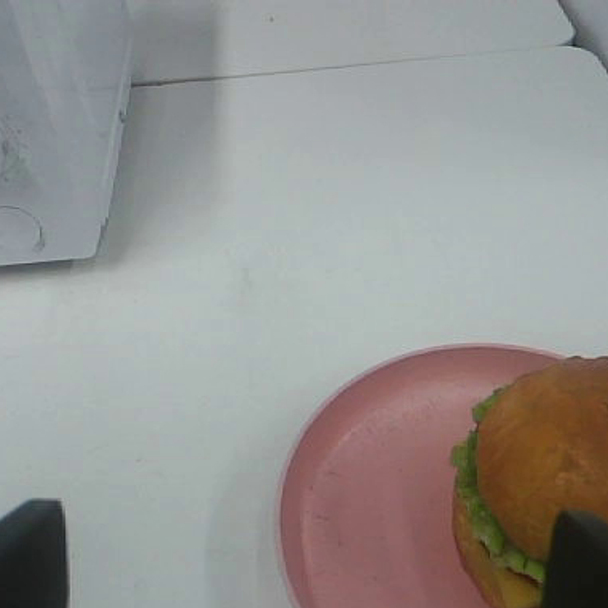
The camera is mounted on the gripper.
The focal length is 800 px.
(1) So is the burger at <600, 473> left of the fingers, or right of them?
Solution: right
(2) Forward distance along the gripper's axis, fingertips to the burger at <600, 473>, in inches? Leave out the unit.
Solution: 5.6
